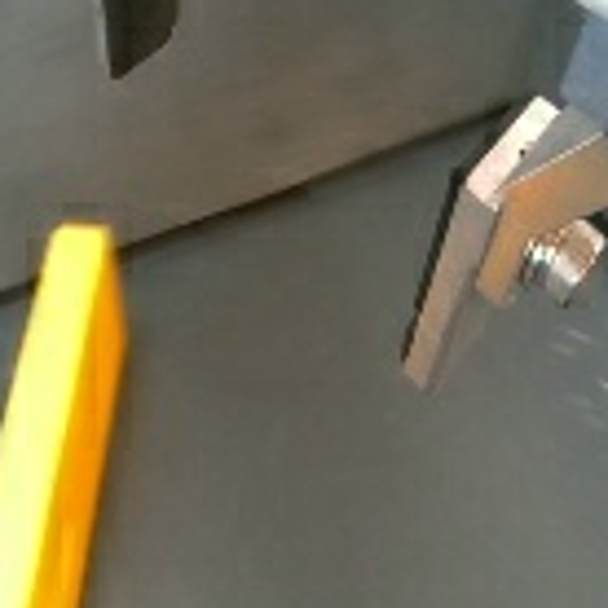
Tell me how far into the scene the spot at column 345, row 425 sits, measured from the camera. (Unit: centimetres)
Approximately 28.1 cm

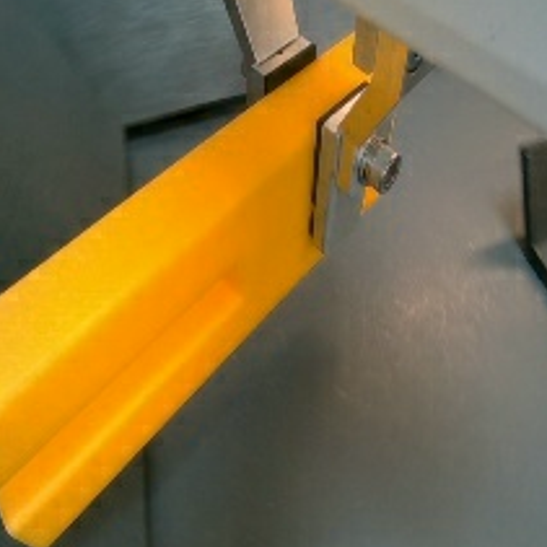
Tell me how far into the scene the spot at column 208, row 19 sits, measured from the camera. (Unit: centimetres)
Approximately 27.4 cm

